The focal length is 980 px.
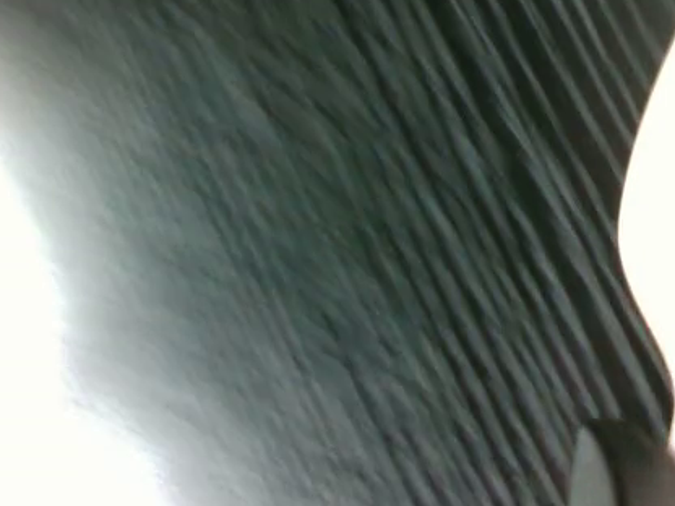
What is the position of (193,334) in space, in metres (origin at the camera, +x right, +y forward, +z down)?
(-0.035, 0.236, 0.020)

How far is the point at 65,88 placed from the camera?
233mm

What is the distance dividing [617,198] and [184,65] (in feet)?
0.331

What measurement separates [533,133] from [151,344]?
0.102 m

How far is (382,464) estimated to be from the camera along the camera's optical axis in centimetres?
23.1

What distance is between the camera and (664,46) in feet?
0.670

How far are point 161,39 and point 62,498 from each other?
0.381 ft

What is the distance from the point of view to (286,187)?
0.226 meters

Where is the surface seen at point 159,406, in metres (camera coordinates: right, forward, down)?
(-0.043, 0.239, 0.037)

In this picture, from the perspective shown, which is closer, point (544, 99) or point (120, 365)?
point (544, 99)

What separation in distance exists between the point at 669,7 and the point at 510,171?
0.046m

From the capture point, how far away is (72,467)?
245 millimetres

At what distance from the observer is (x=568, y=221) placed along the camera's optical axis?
0.214 m

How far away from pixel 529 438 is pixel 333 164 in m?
0.076

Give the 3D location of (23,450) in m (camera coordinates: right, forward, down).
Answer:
(-0.079, 0.248, 0.050)

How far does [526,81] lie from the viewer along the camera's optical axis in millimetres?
211

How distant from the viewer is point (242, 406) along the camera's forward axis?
236 millimetres

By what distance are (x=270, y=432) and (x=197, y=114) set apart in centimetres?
7.7

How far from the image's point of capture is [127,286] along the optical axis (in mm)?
237

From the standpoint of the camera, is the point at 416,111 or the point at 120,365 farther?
the point at 120,365
